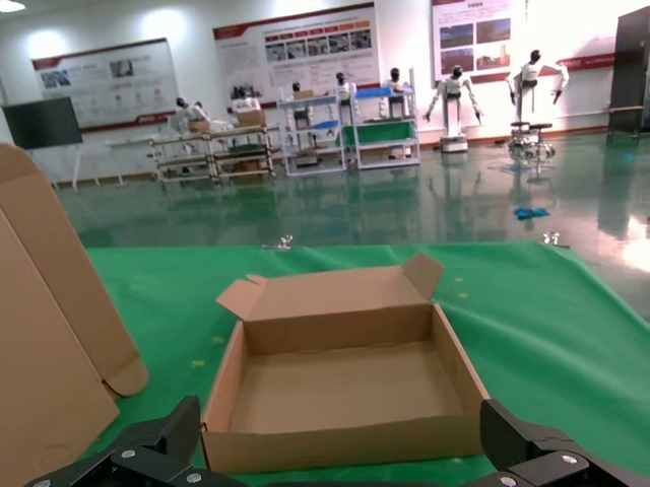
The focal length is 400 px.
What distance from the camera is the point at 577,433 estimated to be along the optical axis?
34.4 cm

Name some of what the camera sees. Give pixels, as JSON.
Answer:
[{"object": "paper box", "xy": [345, 391]}]

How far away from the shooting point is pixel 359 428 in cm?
31.1

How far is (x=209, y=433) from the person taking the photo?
308 mm

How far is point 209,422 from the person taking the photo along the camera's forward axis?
329 mm
